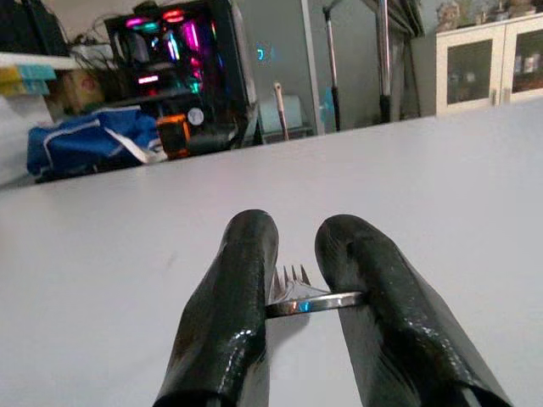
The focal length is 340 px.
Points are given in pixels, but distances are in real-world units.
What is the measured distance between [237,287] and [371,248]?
0.102 ft

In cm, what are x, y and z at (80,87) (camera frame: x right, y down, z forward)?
(-64.4, -38.0, 114.4)

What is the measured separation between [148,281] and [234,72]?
3.432ft

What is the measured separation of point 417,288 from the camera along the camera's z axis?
65 millimetres

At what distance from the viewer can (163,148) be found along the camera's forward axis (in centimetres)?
81.2

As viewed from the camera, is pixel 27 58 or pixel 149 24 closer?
pixel 27 58

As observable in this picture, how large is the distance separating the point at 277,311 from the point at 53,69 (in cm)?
124.9

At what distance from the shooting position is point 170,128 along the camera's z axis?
0.811 meters

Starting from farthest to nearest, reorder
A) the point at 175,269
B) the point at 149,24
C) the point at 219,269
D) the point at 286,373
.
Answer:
the point at 149,24, the point at 175,269, the point at 286,373, the point at 219,269

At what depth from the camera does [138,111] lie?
863mm

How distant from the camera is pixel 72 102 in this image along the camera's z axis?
1133 mm

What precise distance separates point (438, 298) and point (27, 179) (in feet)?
3.603

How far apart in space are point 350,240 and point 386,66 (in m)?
0.870

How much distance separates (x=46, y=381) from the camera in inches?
7.59

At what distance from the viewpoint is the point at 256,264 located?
0.072 metres

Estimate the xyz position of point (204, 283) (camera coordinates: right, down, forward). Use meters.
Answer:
(-0.014, 0.017, 0.070)

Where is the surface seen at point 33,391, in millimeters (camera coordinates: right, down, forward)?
(-131, 104, 188)

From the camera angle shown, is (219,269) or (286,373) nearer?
(219,269)

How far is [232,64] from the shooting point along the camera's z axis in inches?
46.44

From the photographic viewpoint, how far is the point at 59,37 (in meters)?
1.134

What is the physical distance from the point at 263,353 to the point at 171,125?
814mm

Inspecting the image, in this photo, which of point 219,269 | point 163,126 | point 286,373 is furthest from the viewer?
point 163,126

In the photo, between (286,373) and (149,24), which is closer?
(286,373)
